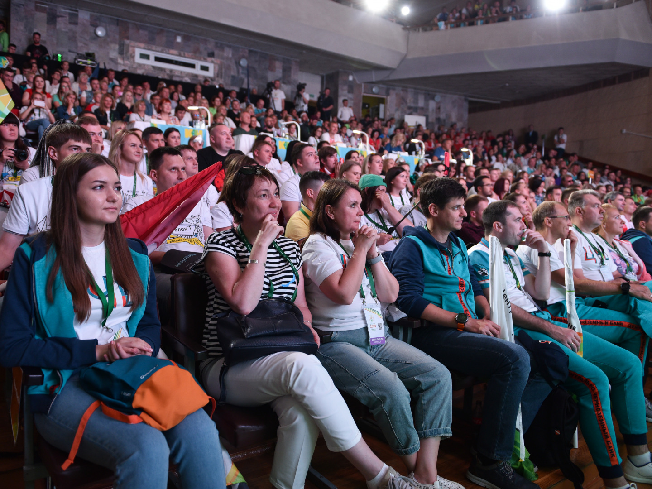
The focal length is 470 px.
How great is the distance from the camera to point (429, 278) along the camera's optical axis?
2.18m

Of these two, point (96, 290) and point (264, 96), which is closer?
point (96, 290)

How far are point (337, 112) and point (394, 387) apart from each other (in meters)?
13.4

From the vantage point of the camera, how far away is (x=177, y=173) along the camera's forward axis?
2851mm

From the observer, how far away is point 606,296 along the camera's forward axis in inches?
115

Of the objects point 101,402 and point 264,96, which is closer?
point 101,402

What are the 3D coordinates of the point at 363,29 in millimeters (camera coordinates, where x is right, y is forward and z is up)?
(1027, 12896, 5874)

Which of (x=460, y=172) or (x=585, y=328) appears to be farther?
(x=460, y=172)

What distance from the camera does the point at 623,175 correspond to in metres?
13.5

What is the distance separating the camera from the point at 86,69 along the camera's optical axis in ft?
30.1

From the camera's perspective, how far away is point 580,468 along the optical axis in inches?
81.8

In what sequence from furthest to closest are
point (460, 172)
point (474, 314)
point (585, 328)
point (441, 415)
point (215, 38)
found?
point (215, 38), point (460, 172), point (585, 328), point (474, 314), point (441, 415)

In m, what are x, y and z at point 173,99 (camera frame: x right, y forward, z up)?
(-3.03, 9.28, 2.88)

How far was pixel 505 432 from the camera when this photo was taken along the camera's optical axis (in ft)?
6.17

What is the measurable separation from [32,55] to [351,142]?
651 centimetres

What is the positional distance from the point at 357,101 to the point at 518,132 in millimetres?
5872

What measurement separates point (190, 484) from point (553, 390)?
159 centimetres

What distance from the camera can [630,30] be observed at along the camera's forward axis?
1197 centimetres

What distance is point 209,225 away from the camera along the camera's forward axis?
110 inches

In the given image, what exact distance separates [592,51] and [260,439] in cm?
1388

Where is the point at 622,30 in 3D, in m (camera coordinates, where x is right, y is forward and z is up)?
(7.32, 11.86, 5.29)

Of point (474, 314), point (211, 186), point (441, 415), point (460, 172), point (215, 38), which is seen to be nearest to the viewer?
point (441, 415)

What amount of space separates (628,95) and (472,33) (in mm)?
4700
